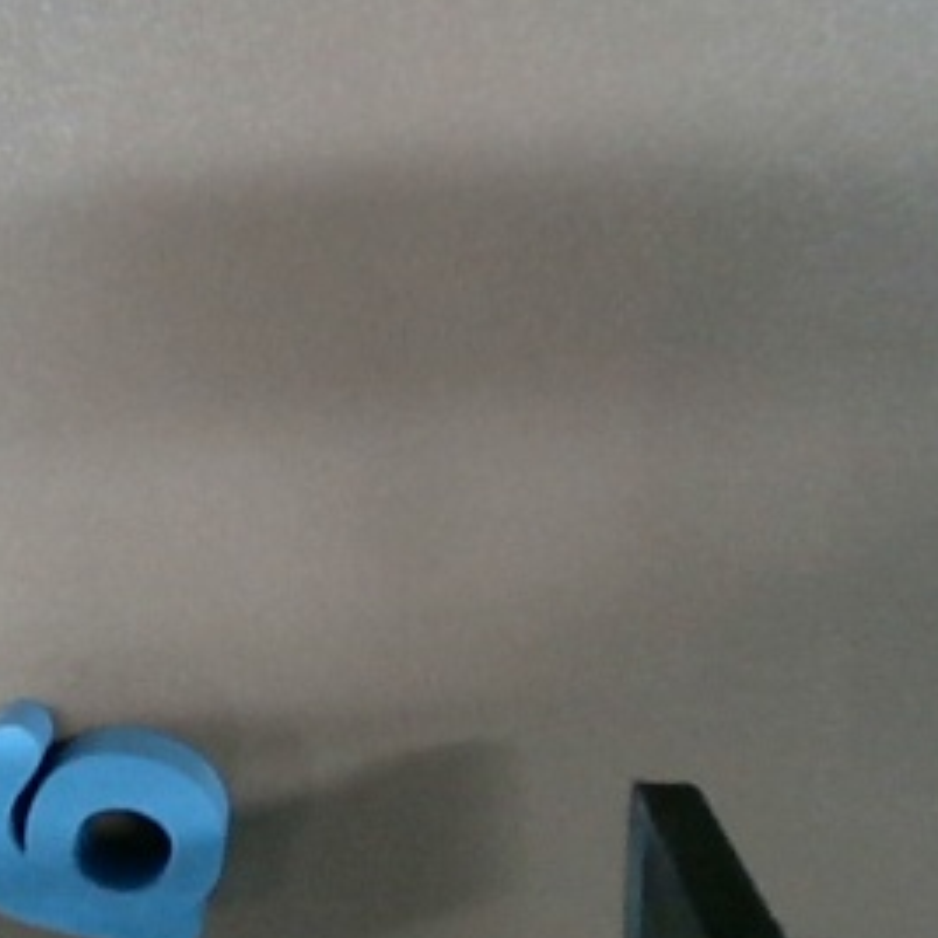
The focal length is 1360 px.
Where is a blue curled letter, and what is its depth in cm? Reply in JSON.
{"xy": [89, 834], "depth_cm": 16.5}
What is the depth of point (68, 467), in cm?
16.2
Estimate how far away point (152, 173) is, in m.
0.16
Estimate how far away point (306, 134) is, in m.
0.16
